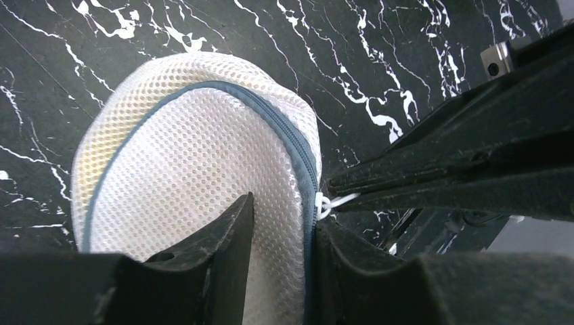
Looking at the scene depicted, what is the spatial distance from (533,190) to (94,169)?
8.06 inches

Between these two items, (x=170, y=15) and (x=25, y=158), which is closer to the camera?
(x=25, y=158)

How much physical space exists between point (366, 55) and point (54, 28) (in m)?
0.273

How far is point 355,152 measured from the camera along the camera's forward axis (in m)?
0.309

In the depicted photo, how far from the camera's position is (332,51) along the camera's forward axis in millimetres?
294

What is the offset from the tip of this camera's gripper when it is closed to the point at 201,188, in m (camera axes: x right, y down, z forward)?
(-0.041, -0.006, 0.007)

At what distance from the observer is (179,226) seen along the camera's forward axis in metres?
0.158

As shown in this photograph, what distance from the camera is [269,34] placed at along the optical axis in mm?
268

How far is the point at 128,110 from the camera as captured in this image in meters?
0.173

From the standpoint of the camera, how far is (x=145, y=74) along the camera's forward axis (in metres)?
0.170

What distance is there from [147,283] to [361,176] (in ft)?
0.285

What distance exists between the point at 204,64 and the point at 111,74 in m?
0.115

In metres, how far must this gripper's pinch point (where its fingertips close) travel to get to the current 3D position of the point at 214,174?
0.036

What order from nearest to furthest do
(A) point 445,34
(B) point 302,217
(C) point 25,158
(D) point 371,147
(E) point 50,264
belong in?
1. (E) point 50,264
2. (B) point 302,217
3. (C) point 25,158
4. (D) point 371,147
5. (A) point 445,34

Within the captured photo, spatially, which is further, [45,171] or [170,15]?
[170,15]

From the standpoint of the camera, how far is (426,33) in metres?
0.341

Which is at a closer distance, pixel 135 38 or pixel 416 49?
pixel 135 38

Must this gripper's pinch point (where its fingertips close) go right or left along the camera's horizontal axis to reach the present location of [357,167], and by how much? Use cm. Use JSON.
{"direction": "right", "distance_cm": 3.2}

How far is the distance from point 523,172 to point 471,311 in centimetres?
7.5

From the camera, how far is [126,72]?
0.225 metres

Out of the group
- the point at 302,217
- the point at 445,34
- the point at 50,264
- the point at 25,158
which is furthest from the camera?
the point at 445,34

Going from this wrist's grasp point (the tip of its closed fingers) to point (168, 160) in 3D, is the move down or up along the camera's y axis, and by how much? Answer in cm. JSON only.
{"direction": "up", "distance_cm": 2.1}

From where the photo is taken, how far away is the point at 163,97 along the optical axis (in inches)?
6.61

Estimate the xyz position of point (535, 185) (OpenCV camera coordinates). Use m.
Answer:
(0.072, 0.006, 0.082)

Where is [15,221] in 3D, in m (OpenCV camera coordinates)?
(-0.186, 0.039, 0.202)

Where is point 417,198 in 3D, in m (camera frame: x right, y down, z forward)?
(0.048, 0.012, 0.102)

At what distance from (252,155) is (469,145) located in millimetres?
85
